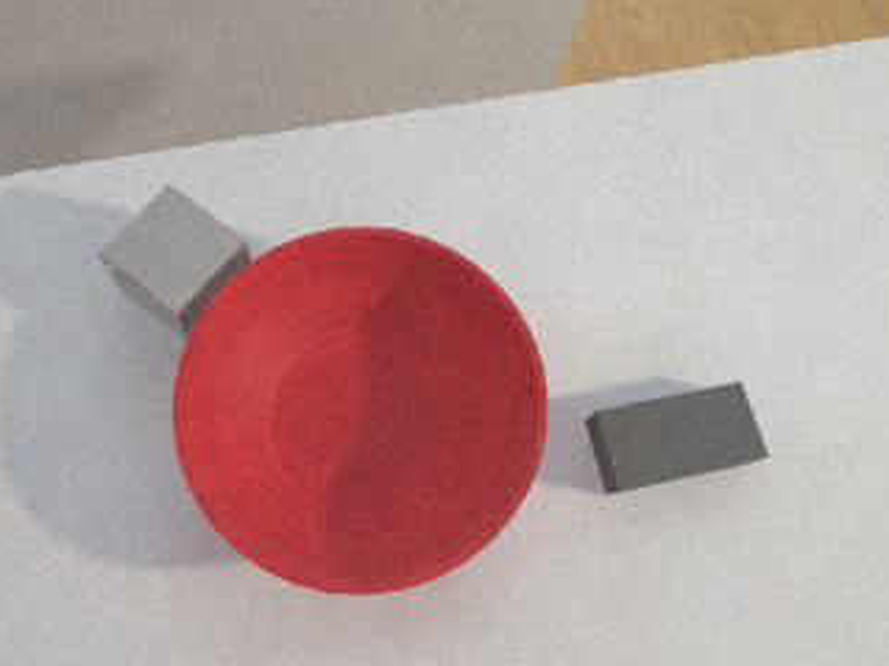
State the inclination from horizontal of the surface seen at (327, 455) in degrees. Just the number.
0
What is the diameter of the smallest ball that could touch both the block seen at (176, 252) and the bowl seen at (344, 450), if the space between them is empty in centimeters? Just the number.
0.7
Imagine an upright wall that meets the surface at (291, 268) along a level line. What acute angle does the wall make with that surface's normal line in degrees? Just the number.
64
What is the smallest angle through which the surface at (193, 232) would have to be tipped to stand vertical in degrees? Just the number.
90
